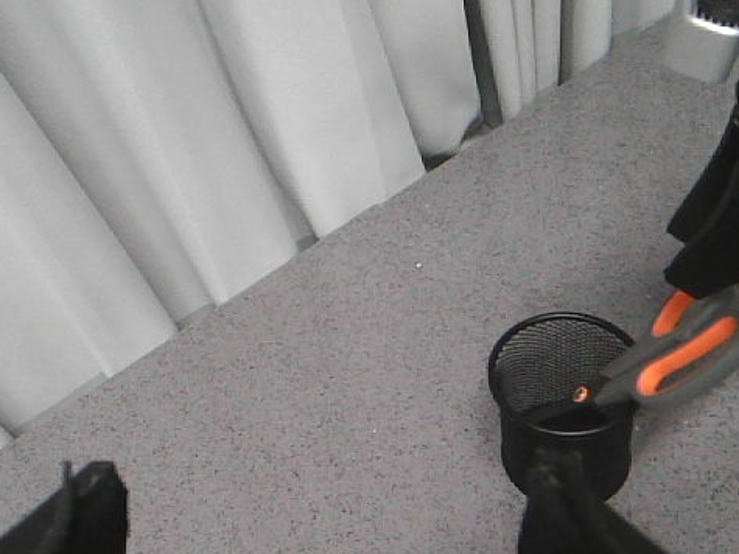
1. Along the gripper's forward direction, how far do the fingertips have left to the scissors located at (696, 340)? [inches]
Estimated 10.5in.
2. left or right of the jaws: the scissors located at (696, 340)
I'd say right.
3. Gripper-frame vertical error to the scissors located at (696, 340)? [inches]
Shift 3.4in down.
